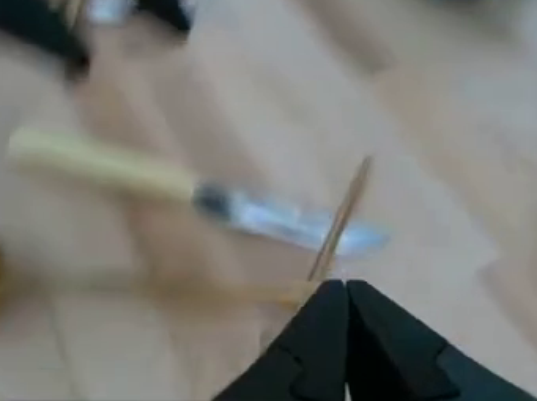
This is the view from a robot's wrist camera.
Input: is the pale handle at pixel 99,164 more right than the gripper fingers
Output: Nope
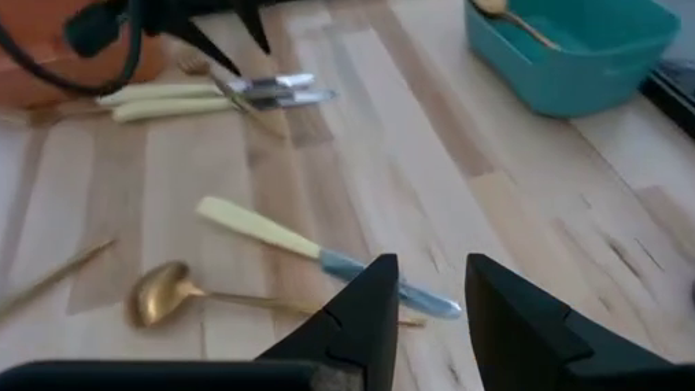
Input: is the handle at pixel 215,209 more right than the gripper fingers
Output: Nope
